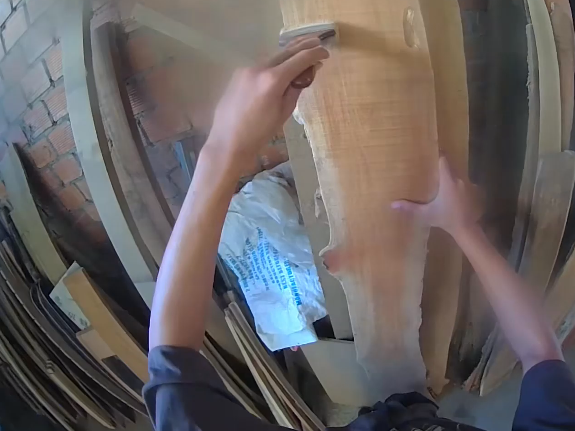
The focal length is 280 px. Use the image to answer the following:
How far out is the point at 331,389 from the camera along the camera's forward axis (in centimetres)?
119.3

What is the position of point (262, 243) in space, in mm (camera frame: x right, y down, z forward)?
(-91, 98, 1000)

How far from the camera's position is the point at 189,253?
275 millimetres

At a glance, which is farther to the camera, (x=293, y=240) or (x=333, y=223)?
(x=293, y=240)

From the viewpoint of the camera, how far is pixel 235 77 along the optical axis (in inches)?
9.51

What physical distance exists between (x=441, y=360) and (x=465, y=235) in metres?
0.728

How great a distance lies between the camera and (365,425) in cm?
48.4

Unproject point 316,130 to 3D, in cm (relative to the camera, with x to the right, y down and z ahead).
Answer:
(4.2, -12.9, 41.8)

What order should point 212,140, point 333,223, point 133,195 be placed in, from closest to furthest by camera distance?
point 212,140, point 333,223, point 133,195

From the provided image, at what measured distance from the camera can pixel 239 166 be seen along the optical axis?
27.5cm

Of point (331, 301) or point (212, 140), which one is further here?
point (331, 301)

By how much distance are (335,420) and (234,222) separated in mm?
1195

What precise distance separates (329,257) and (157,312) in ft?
1.170

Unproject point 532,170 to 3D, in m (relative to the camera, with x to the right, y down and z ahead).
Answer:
(0.526, -0.094, 0.433)

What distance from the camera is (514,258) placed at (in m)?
0.562

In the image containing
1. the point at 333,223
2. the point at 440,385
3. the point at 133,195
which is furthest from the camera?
the point at 440,385

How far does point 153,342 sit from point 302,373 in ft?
4.121

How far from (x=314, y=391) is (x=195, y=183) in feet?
4.703

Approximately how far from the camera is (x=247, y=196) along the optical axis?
0.944 meters

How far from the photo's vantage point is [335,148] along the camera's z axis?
43.1 cm

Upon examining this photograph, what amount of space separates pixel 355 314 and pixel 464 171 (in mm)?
412

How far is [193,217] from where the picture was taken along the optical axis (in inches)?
10.62
